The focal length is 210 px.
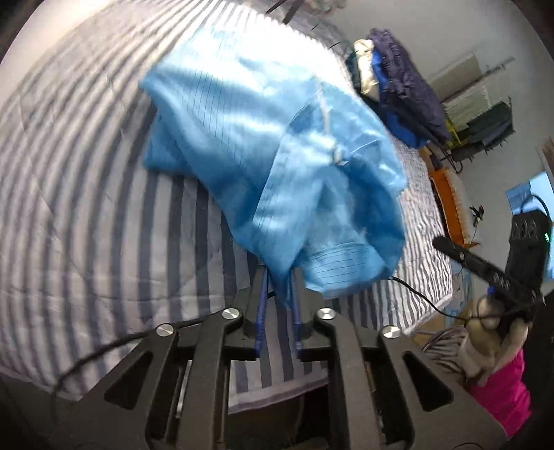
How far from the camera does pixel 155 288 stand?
0.125 metres

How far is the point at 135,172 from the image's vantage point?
14.0 cm

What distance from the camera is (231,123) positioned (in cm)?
14.1

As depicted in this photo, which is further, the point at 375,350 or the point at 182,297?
the point at 182,297

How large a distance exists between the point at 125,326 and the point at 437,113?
2.377 feet

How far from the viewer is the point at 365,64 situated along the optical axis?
16.13 inches

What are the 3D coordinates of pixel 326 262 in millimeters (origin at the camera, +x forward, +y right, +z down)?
(139, 33, 30)

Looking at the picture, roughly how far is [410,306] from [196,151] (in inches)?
14.29

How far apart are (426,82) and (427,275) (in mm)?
578

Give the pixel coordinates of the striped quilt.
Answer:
(86, 207)

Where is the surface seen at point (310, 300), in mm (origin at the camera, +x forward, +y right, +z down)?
(89, 14, 36)

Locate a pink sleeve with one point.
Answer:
[501,380]

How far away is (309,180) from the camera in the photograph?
13.4cm

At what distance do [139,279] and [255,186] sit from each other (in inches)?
4.16

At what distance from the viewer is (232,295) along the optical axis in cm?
15.4

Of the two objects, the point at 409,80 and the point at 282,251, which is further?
the point at 409,80

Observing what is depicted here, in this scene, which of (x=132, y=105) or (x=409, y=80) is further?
(x=409, y=80)

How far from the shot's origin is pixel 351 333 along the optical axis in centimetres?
6.6

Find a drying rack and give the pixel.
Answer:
(485, 117)

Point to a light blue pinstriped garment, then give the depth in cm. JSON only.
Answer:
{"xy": [259, 138], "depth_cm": 14.3}

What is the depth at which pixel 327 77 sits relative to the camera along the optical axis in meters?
0.388
